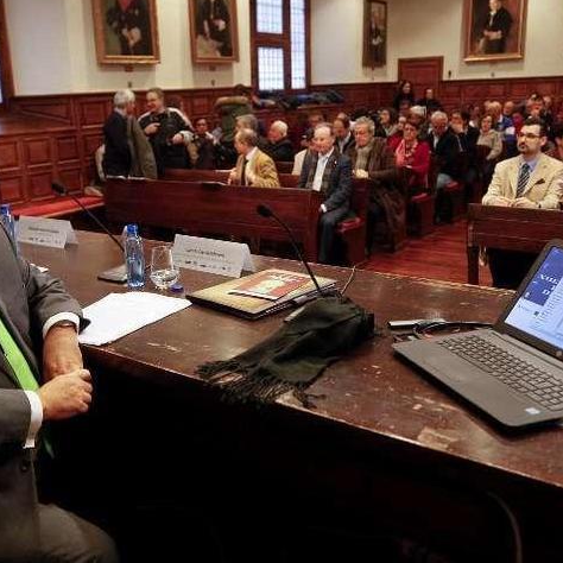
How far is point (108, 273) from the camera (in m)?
2.104
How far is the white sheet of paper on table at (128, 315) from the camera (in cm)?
174.8
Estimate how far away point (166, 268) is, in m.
2.003
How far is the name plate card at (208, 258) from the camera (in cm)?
212.1
